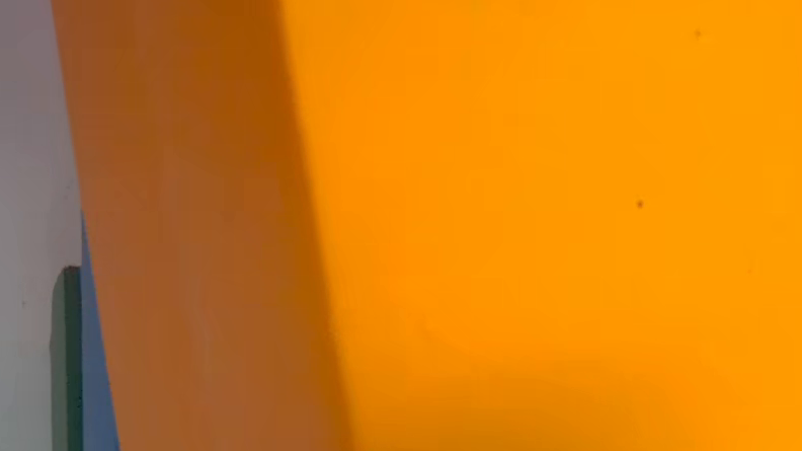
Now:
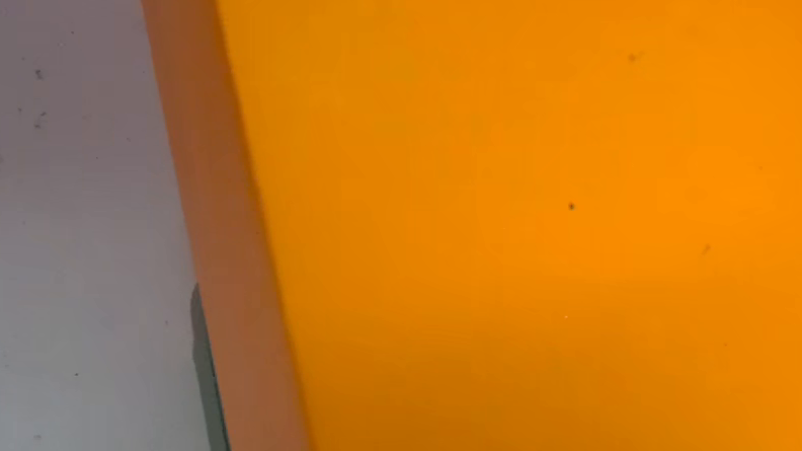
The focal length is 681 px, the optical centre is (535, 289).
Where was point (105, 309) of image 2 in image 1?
out of view
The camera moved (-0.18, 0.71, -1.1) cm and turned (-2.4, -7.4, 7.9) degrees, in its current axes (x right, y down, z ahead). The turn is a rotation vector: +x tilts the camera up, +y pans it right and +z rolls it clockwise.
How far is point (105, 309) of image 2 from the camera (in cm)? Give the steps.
In image 1: out of view, so can't triangulate
Depth by eye ~ 38.5 cm
